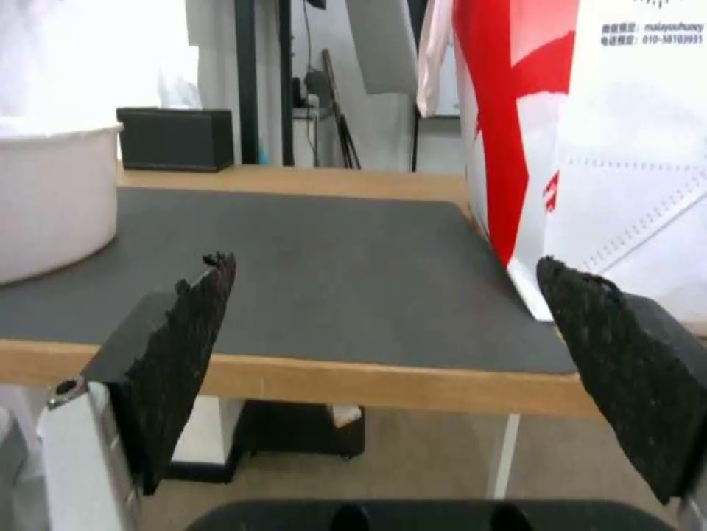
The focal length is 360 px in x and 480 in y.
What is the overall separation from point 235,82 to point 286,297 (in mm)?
898

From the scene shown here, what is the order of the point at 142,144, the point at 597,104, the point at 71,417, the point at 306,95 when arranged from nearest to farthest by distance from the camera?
the point at 71,417
the point at 597,104
the point at 142,144
the point at 306,95

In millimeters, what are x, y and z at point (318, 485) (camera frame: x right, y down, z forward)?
(-119, 535, 1137)

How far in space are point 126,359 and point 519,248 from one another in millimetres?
286

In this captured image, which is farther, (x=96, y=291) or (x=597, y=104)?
(x=96, y=291)

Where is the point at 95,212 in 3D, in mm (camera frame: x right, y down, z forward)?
(-275, -40, 372)

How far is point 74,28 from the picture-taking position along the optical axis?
81.1cm

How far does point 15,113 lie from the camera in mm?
862

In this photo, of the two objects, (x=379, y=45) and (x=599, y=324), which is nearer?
(x=599, y=324)

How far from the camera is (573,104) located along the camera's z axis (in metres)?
0.256

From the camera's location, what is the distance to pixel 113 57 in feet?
2.707

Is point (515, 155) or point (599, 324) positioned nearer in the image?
point (599, 324)

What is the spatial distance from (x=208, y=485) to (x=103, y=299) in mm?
972

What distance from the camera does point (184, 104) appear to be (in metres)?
0.782

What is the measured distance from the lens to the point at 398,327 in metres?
0.299

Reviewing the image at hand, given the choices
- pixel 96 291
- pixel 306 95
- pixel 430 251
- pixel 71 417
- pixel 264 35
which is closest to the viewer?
pixel 71 417

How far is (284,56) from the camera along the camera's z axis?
1.398 metres

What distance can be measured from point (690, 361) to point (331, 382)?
0.215 meters

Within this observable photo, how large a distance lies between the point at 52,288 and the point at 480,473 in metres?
1.232

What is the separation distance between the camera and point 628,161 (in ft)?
0.832

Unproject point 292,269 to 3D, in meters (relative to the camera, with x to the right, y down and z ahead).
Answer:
(-0.067, 0.005, 0.383)

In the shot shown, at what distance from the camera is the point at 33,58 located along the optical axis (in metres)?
0.831

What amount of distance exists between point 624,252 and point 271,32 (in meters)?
1.351
